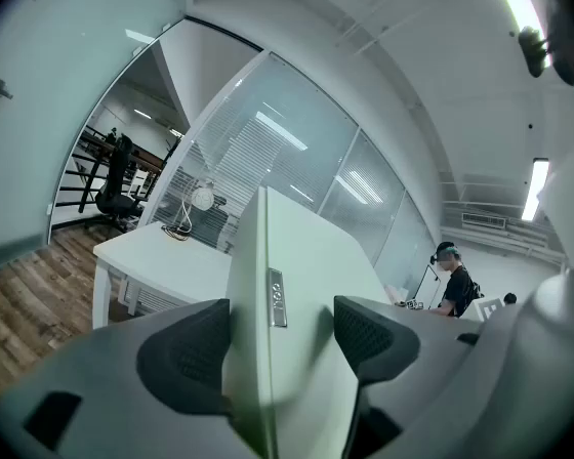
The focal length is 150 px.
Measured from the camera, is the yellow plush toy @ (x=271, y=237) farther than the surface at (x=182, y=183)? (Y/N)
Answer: There isn't a yellow plush toy in this view.
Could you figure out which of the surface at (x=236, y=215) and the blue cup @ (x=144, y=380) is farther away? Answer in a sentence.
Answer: I don't see any blue cup in this image.
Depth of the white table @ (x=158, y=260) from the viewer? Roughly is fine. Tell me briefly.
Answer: Depth: 0.46 m.
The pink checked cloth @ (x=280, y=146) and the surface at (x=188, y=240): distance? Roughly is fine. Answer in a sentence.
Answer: I'd need a view that shows the pink checked cloth, and this one doesn't.
